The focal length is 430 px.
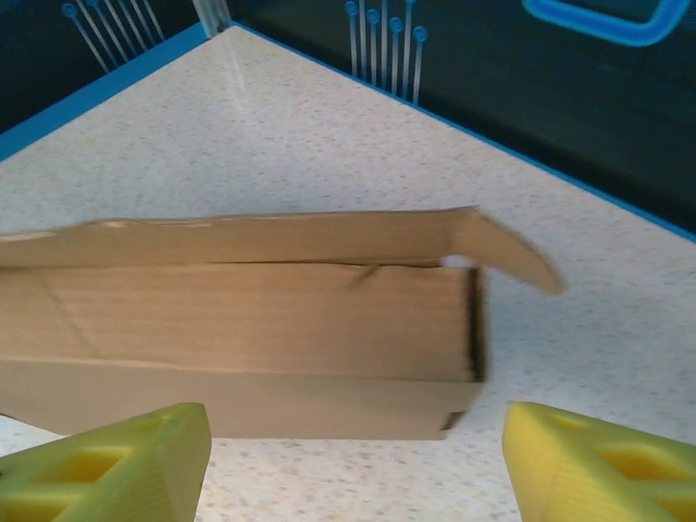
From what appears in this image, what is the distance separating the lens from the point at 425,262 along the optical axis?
0.541 feet

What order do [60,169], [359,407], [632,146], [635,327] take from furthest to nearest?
[60,169] > [632,146] > [635,327] > [359,407]

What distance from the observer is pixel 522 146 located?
0.508 m

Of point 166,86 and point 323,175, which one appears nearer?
point 323,175

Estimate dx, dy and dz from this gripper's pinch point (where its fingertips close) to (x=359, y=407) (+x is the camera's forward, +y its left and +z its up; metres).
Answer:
(0.115, -0.003, -0.035)

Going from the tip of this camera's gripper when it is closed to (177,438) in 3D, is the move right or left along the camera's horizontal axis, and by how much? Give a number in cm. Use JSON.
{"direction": "left", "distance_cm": 3.3}

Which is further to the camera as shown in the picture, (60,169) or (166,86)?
(166,86)

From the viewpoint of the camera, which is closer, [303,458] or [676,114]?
[303,458]

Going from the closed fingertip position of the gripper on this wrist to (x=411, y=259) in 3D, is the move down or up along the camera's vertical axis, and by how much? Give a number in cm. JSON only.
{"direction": "up", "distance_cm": 3.7}

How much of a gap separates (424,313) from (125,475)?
0.119 meters

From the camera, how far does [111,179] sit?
1.749 feet

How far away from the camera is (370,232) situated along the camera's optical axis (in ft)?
0.478

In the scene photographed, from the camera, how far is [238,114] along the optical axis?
22.87 inches

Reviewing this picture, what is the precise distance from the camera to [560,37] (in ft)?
1.300

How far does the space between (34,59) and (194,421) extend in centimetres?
74.5

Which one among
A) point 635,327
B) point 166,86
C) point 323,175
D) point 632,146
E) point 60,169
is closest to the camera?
point 635,327

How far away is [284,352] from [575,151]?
435 mm

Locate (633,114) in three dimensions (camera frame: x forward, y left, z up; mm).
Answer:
(397, -267, 142)

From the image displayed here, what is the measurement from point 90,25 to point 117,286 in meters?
0.653

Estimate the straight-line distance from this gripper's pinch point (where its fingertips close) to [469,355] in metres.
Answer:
0.079

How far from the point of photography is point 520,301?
15.54 inches

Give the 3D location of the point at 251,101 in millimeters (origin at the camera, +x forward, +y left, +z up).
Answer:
(595, 137, 230)

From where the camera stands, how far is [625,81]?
1.255ft

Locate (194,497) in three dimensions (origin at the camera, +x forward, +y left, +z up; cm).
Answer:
(8.7, 3.2, -4.8)

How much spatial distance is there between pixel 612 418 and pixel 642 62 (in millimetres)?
301

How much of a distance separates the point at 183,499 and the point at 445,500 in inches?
11.17

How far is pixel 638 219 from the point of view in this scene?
0.433 m
